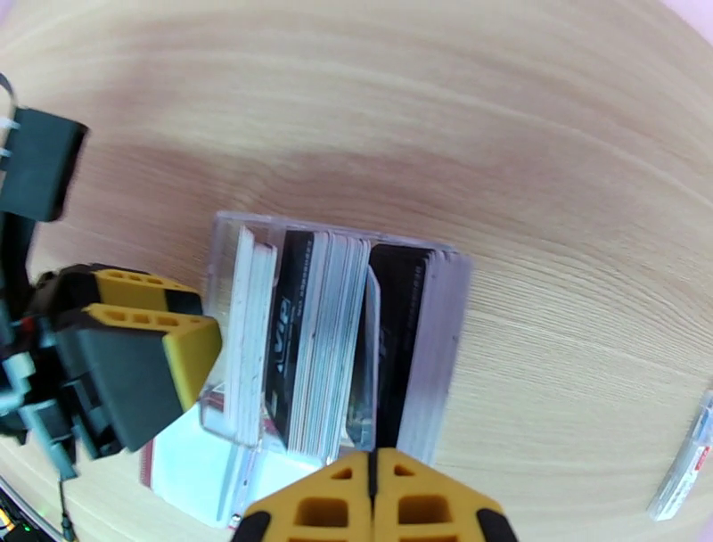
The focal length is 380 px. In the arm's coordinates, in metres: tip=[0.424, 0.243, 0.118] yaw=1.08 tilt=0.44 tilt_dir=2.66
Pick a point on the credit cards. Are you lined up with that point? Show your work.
Credit cards: at (330, 340)
Going straight down, the gripper lands at: (376, 415)
Gap right in the picture ≈ -0.016 m
Gap up in the picture ≈ 0.026 m
Picture right, in the arm's axes = (cos(yaw), sin(yaw)) = (cos(1.08), sin(1.08)) = (0.471, 0.882)
Picture up, in the arm's axes = (-sin(yaw), cos(yaw)) = (-0.882, 0.471)
Move = gap right · picture right + gap up · picture up = -0.016 · (0.471, 0.882) + 0.026 · (-0.882, 0.471) = (-0.030, -0.002) m
New position = tip + move = (0.424, 0.243) + (-0.030, -0.002) = (0.394, 0.241) m
Distance to move = √((-0.030)² + (-0.002)²) = 0.030 m
Lined up (within 0.02 m)? 0.030 ≥ 0.02, so no
